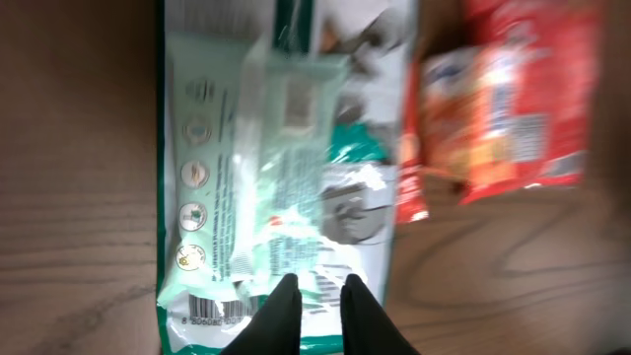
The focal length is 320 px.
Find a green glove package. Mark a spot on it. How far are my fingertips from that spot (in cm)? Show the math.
Where the fingertips would meet: pixel (314, 291), depth ≈ 9.5 cm
Green glove package: pixel (277, 196), depth ≈ 15.4 cm
Ahead = object depth - fingertip depth = 15.4 - 9.5 = 5.9 cm
Right of the fingertips ≈ -1.8 cm
Down from the fingertips ≈ -2.5 cm
Total distance = √(ahead² + right² + down²) = √(5.9² + (-1.8)² + (-2.5)²) = 6.7 cm
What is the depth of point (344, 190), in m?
0.182
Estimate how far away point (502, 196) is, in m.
0.254
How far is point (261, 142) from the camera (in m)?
0.147
